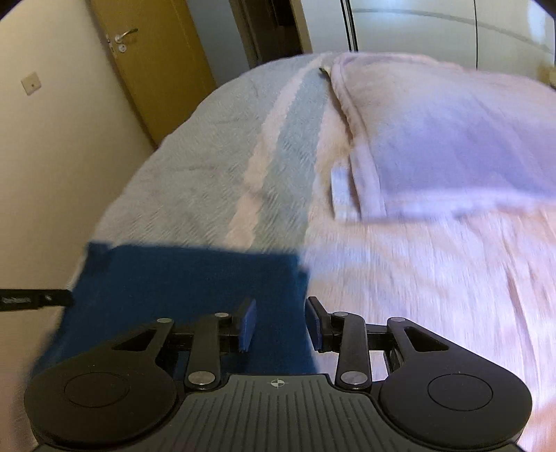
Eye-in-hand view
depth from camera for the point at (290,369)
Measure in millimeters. 171 mm
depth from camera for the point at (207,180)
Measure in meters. 0.349 m
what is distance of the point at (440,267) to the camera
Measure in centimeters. 21.5 cm
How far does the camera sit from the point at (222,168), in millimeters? 357 mm
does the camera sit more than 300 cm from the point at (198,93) no
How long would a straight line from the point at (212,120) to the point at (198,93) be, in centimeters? 144.0 cm
